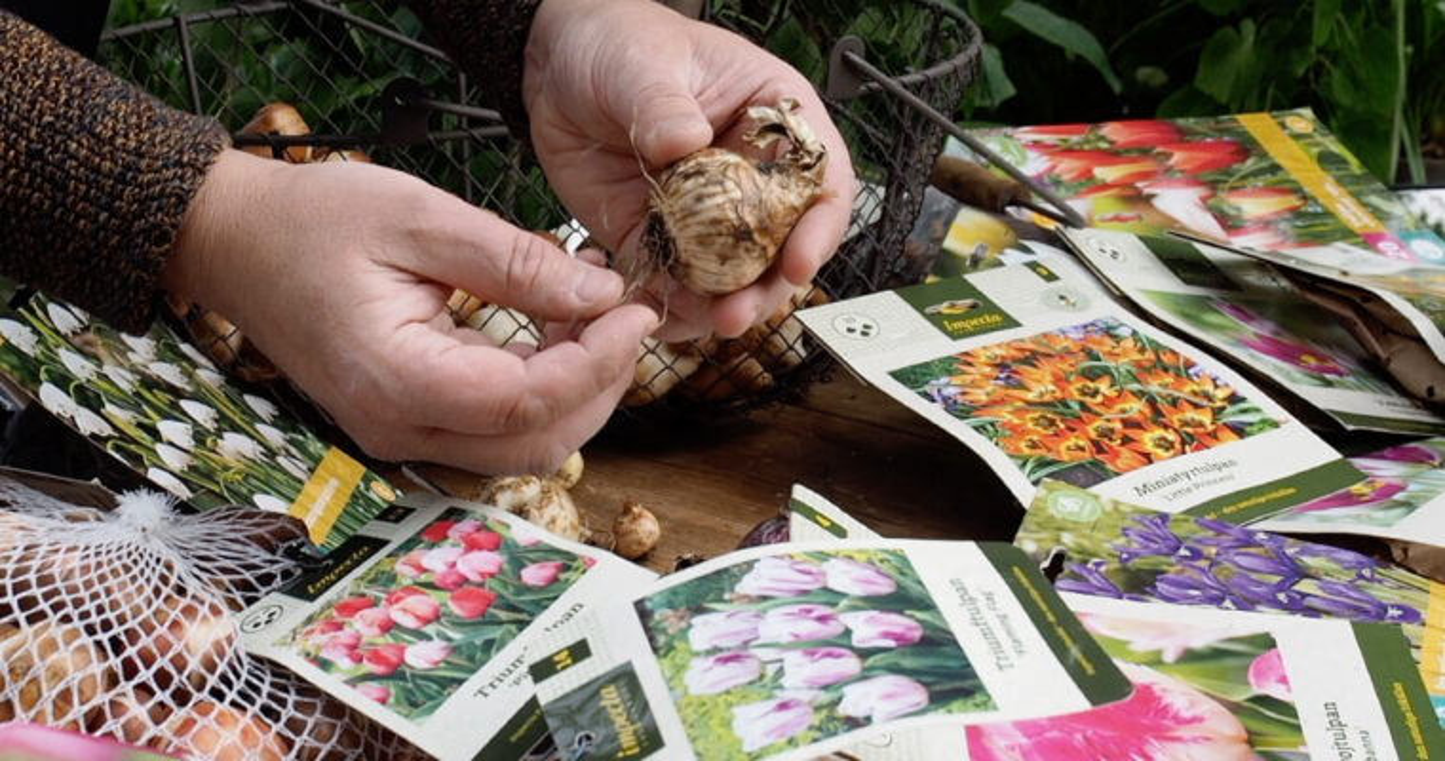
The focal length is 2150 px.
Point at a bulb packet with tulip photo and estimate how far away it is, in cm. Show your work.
Pixel: (1252, 324)
Edges: (1061, 229), (1438, 430)
Span in the image = sqrt((1438 - 1061)^2 + (430 - 229)^2) = 427 px
Physical span: about 11.0 cm
Distance from the camera = focal length * physical span / span in the image = 2150 * 11.0 / 427 = 55.4 cm
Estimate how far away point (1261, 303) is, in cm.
56.5
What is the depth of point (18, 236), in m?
0.390
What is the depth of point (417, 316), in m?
0.395
